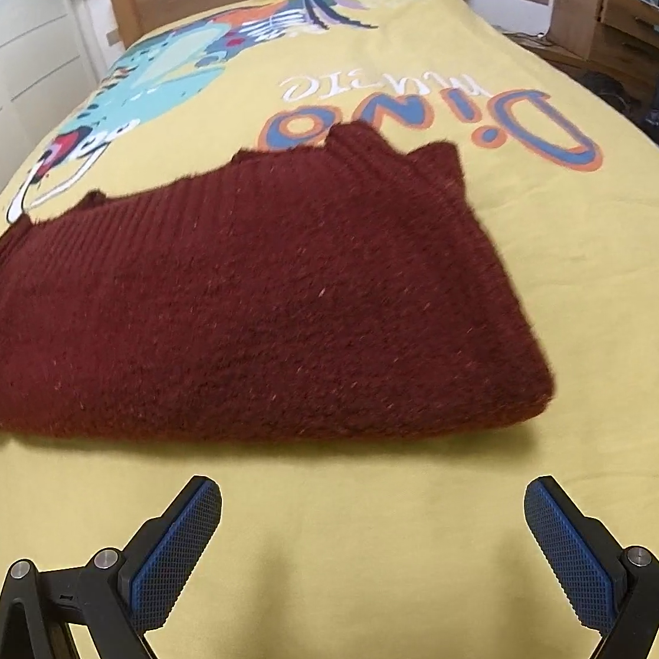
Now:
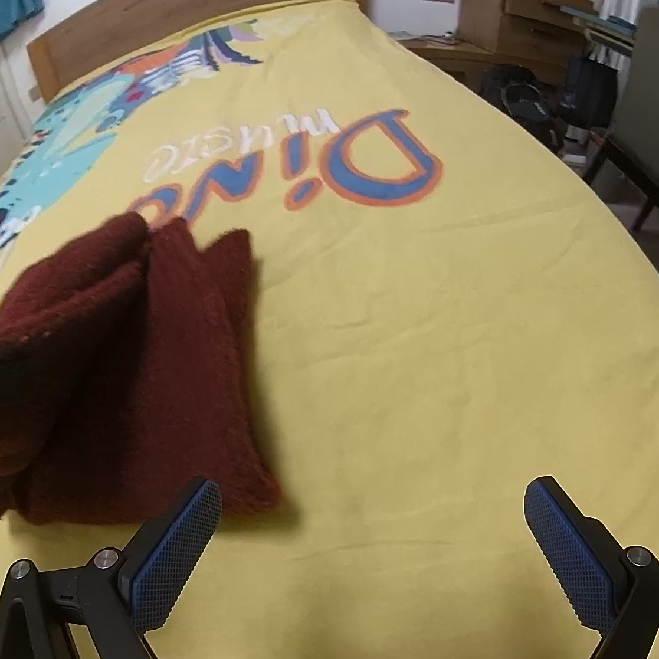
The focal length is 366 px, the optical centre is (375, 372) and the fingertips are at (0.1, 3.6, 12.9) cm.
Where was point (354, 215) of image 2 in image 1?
[546, 167]
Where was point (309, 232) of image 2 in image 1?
[509, 169]
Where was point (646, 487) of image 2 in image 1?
out of view
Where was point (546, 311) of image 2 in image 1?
out of view
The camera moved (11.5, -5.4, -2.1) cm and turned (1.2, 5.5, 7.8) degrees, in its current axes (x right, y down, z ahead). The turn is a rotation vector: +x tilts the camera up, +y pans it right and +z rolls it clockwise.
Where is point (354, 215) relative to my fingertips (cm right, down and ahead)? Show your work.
Match in image 1: (546, 167)
Lens distortion: too large to triangulate
Estimated depth ≈ 29.2 cm
Right of the camera ≈ -1.8 cm
Down from the camera ≈ -13.4 cm
Offset = (right, down, depth) - fingertips = (-1.8, -13.4, 29.2) - (0.1, 3.6, 12.9) = (-1.9, -17.0, 16.3) cm
Would the fingertips close on that exact spot? no
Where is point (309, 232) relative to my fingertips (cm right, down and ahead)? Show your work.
Match in image 1: (509, 169)
Lens distortion: too large to triangulate
Estimated depth ≈ 28.3 cm
Right of the camera ≈ -5.5 cm
Down from the camera ≈ -11.6 cm
Offset = (right, down, depth) - fingertips = (-5.5, -11.6, 28.3) - (0.1, 3.6, 12.9) = (-5.6, -15.2, 15.4) cm
Would the fingertips close on that exact spot? no
